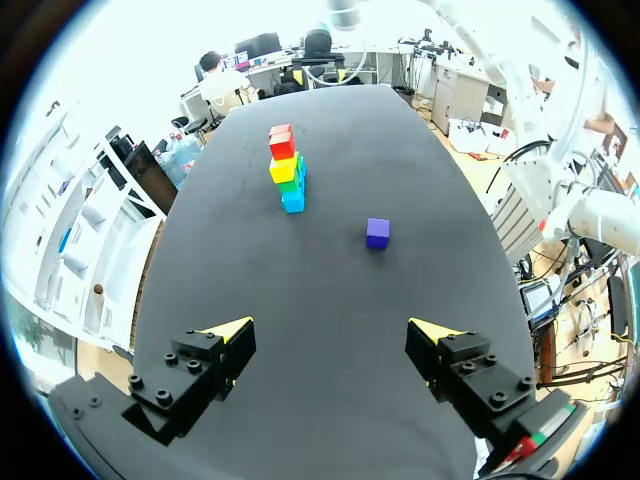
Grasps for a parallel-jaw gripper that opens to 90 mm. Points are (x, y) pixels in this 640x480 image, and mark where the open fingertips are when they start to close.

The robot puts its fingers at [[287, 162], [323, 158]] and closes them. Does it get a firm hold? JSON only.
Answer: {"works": false, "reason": "finger_hits_object"}

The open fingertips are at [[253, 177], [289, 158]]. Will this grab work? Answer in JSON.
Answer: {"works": false, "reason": "finger_hits_object"}

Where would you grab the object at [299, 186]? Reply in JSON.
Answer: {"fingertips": [[267, 154], [301, 147]]}

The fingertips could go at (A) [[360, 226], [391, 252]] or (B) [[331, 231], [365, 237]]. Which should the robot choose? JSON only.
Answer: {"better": "A", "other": "finger_hits_object"}

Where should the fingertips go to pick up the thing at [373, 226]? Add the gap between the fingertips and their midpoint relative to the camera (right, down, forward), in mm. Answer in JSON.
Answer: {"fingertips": [[359, 234], [394, 239]], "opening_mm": 50, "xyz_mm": [68, -11, 298]}

